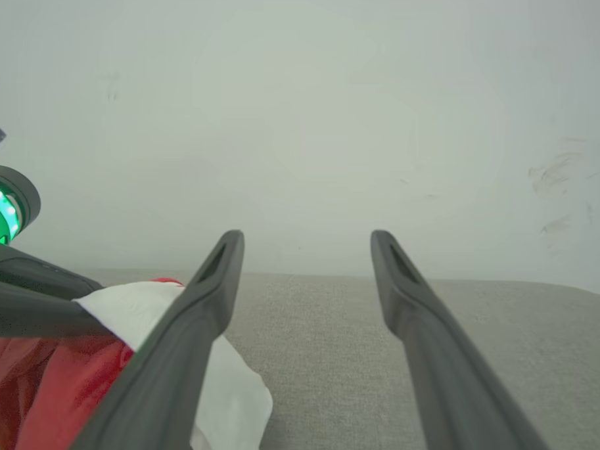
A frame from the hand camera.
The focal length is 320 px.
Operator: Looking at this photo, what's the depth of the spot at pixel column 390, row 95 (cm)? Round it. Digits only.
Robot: 49
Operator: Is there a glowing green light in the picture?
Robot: Yes, a green light glows at the left edge.
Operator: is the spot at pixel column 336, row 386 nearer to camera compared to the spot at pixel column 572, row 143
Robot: yep
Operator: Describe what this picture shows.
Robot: Two dark gripper fingers point toward a grey fabric-like surface and a pale wall, while another dark gripper-like device at the left holds a piece of white material beside something red.
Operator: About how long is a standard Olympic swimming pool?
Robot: 50 metres
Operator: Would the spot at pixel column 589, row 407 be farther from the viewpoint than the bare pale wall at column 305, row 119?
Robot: nope
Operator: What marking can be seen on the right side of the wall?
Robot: There are some faint brownish smudges or scuffs on it.
